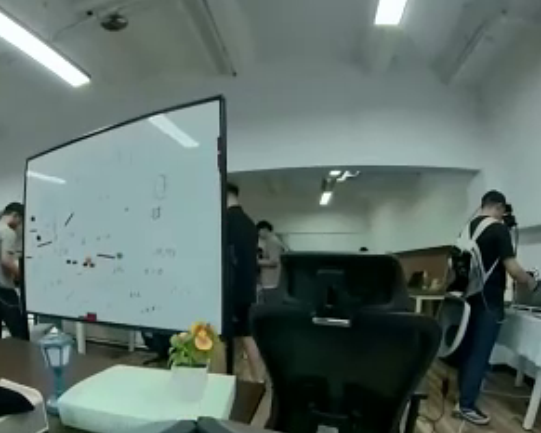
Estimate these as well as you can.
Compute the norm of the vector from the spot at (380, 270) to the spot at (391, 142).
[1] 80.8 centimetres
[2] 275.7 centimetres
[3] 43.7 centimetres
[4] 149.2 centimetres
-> [2] 275.7 centimetres
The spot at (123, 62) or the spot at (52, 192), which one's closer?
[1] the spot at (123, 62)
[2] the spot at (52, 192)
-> [2] the spot at (52, 192)
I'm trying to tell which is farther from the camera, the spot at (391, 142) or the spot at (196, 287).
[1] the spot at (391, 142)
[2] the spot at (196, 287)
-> [1] the spot at (391, 142)
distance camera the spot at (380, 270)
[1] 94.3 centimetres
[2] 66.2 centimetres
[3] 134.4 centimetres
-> [2] 66.2 centimetres
